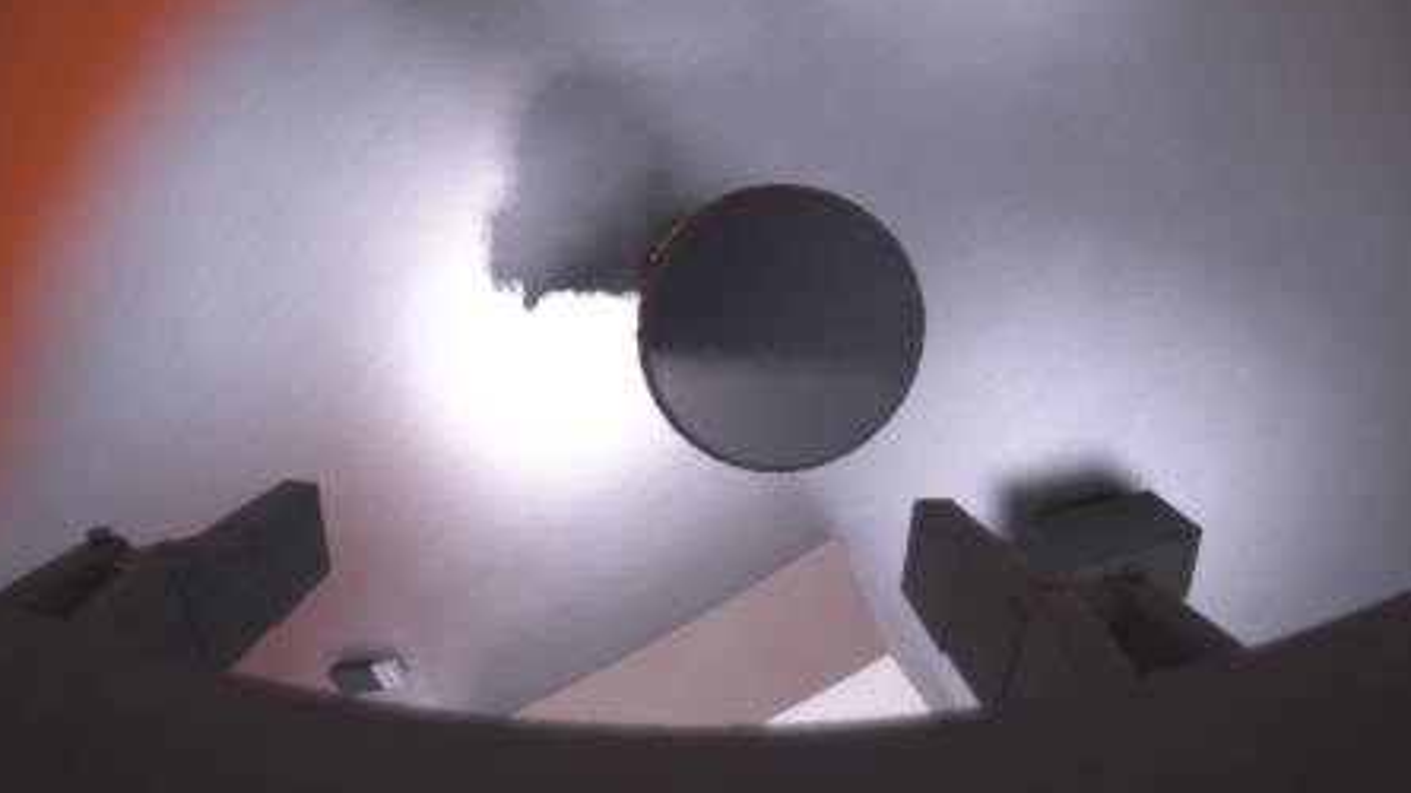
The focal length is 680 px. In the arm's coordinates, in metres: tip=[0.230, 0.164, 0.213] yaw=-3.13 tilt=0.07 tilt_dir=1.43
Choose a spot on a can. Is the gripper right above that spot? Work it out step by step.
Can: at (778, 328)
Spot straight below the gripper: (640, 371)
Error right in the image ≈ 0.039 m
Error up in the image ≈ 0.023 m
Image right, in the arm's axes = (cos(yaw), sin(yaw)) = (cos(-3.13), sin(-3.13)) = (-1.000, -0.012)
Image up, in the arm's axes = (-sin(yaw), cos(yaw)) = (0.012, -1.000)
Move = error right * image right + error up * image up = 0.039 * (-1.000, -0.012) + 0.023 * (0.012, -1.000) = (-0.039, -0.023) m
New position = tip + move = (0.230, 0.164) + (-0.039, -0.023) = (0.191, 0.141) m
Length of the move = sqrt((-0.039)^2 + (-0.023)^2) = 0.045 m
Lined up (within 0.02 m)? 0.045 >= 0.02, so no
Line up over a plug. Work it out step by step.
Plug: at (366, 677)
Spot straight below the gripper: (640, 371)
Error right in the image ≈ -0.120 m
Error up in the image ≈ -0.140 m
Image right, in the arm's axes = (cos(yaw), sin(yaw)) = (cos(-3.13), sin(-3.13)) = (-1.000, -0.012)
Image up, in the arm's axes = (-sin(yaw), cos(yaw)) = (0.012, -1.000)
Move = error right * image right + error up * image up = -0.120 * (-1.000, -0.012) + (-0.140) * (0.012, -1.000) = (0.118, 0.141) m
New position = tip + move = (0.230, 0.164) + (0.118, 0.141) = (0.348, 0.305) m
Length of the move = sqrt(0.118^2 + 0.141^2) = 0.184 m
Lined up before the move (within 0.02 m)? 0.184 >= 0.02, so no
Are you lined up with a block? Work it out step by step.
Block: at (1120, 537)
Spot straight below the gripper: (640, 371)
Error right in the image ≈ 0.180 m
Error up in the image ≈ -0.052 m
Image right, in the arm's axes = (cos(yaw), sin(yaw)) = (cos(-3.13), sin(-3.13)) = (-1.000, -0.012)
Image up, in the arm's axes = (-sin(yaw), cos(yaw)) = (0.012, -1.000)
Move = error right * image right + error up * image up = 0.180 * (-1.000, -0.012) + (-0.052) * (0.012, -1.000) = (-0.181, 0.050) m
New position = tip + move = (0.230, 0.164) + (-0.181, 0.050) = (0.049, 0.214) m
Length of the move = sqrt((-0.181)^2 + 0.050^2) = 0.188 m
Lined up (within 0.02 m)? 0.188 >= 0.02, so no
